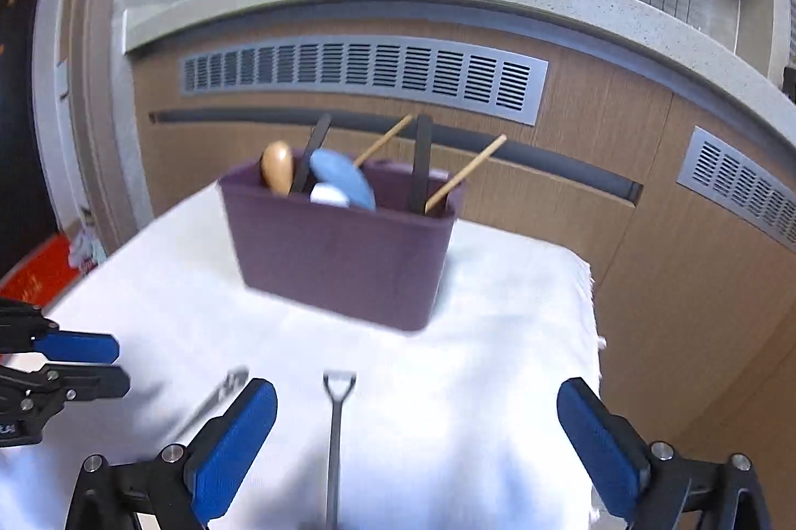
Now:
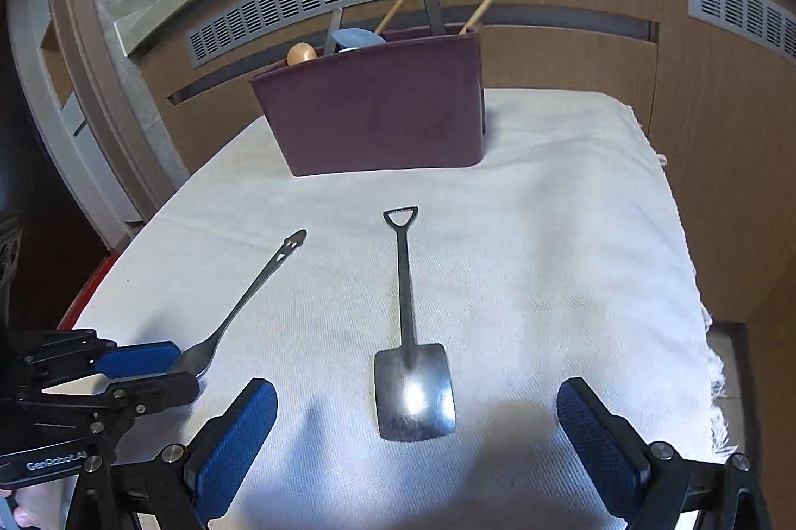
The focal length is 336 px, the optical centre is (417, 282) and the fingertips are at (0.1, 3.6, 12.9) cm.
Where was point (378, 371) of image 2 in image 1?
out of view
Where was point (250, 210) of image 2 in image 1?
[197, 314]
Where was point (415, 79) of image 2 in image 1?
[381, 249]
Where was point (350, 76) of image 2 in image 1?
[315, 224]
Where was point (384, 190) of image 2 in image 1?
[328, 340]
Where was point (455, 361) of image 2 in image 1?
out of view
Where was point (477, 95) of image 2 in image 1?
[436, 273]
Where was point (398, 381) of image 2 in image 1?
out of view
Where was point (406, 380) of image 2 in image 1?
out of view
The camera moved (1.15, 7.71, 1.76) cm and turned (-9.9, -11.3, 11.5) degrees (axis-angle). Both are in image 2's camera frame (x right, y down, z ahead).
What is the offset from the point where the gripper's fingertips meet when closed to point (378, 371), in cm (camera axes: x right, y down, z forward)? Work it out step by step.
In image 1: out of view, so can't triangulate
Depth by eye ~ 14.5 cm
Right of the camera ~ -1.8 cm
Down from the camera ~ 4.0 cm
Offset = (right, down, depth) - fingertips = (-1.8, 4.0, 14.5) - (0.1, 3.6, 12.9) = (-1.9, 0.4, 1.6) cm
Between the fingers? maybe
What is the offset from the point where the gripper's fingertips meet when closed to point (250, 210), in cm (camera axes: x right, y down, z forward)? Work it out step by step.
In image 1: (197, 314)
Lens distortion: too large to triangulate
Depth by eye ~ 26.1 cm
Right of the camera ~ -14.6 cm
Down from the camera ~ -6.3 cm
Offset = (right, down, depth) - fingertips = (-14.6, -6.3, 26.1) - (0.1, 3.6, 12.9) = (-14.7, -9.9, 13.2) cm
Between the fingers? no
